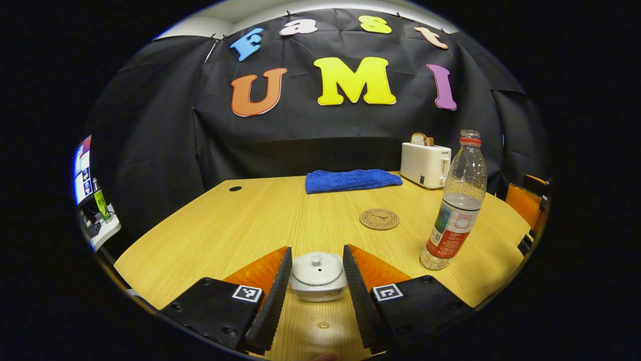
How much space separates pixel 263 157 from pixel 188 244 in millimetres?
556

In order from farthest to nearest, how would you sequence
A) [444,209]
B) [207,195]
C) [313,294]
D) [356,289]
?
[207,195], [444,209], [313,294], [356,289]

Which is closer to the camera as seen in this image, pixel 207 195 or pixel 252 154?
pixel 207 195

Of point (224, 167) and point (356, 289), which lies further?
point (224, 167)

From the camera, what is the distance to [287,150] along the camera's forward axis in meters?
0.682

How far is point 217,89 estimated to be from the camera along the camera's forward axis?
60.3 cm

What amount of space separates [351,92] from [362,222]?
1.955 feet

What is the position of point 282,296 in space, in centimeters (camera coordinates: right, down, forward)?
(-2.6, 9.2, 8.7)

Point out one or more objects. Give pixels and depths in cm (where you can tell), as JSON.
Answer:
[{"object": "blue towel", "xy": [350, 180], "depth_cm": 53.3}, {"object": "wooden table", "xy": [240, 225], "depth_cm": 32.7}, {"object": "round coaster", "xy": [379, 219], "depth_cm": 32.3}, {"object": "white toaster", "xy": [425, 164], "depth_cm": 43.5}, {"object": "monitor", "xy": [82, 168]}, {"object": "small white teapot", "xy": [317, 280], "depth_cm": 12.0}]

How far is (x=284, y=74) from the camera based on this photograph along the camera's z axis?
58.7cm

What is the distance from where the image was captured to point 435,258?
0.506 ft

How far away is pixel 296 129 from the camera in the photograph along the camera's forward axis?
2.129 ft

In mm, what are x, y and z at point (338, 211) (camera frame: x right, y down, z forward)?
(50, 77, 382)

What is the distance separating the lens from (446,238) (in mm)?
140

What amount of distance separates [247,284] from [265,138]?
2.292 feet

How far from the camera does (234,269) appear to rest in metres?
0.193

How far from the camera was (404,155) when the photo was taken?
55.2cm

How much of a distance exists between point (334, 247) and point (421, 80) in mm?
826
